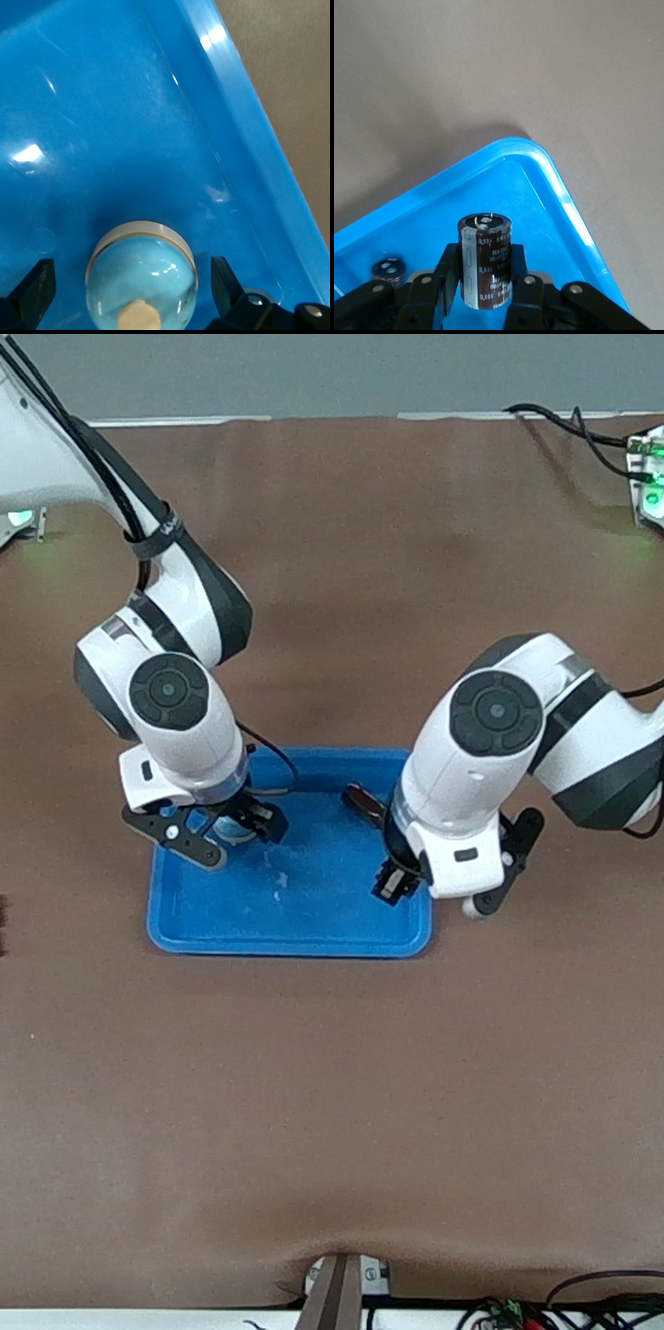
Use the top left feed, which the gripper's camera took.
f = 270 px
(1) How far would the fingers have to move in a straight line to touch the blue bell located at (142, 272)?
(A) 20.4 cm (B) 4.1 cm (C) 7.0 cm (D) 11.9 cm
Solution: B
